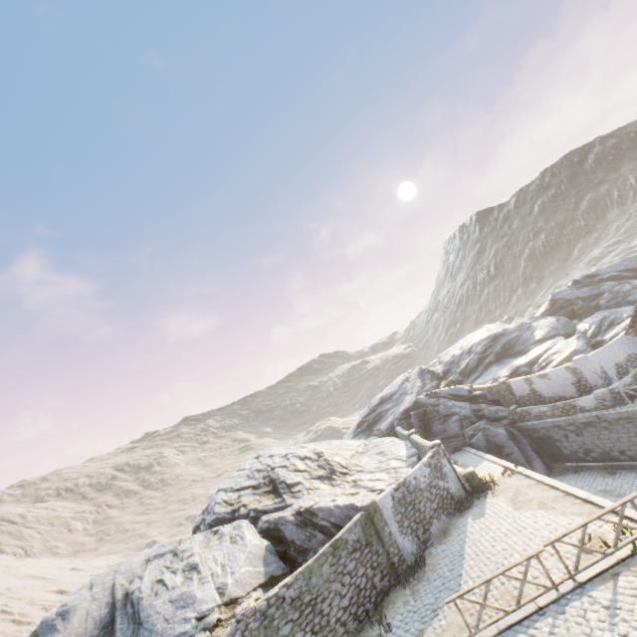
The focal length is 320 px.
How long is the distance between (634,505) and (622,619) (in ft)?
11.3

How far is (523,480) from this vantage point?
16.5 m

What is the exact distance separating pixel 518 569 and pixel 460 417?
50.9 ft

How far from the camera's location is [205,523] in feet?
67.6

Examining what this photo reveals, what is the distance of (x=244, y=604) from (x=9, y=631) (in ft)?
83.9

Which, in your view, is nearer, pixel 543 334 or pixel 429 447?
pixel 429 447

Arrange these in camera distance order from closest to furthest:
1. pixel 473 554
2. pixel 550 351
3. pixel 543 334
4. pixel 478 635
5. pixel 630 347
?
pixel 478 635 → pixel 473 554 → pixel 630 347 → pixel 550 351 → pixel 543 334

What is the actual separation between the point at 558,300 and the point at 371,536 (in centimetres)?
3941

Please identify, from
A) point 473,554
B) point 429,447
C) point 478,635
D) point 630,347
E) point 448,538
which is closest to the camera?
point 478,635

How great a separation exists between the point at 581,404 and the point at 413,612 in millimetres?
16832

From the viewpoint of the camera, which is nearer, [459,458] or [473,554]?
[473,554]

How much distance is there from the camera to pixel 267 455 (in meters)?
27.6

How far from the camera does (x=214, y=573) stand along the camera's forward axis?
43.2 ft

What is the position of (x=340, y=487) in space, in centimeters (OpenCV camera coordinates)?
(147, 1105, 2086)

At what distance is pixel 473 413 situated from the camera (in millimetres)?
26297

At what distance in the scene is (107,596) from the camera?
1377 cm

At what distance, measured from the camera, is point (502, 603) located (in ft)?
33.5

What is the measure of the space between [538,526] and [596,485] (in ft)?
32.2

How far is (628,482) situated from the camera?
58.1 feet

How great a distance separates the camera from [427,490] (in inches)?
650

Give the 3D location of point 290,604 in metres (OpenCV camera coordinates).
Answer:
(-1.03, 10.37, 11.55)

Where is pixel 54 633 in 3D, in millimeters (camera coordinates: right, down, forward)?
(-10183, 12139, 12273)

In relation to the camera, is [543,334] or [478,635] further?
[543,334]
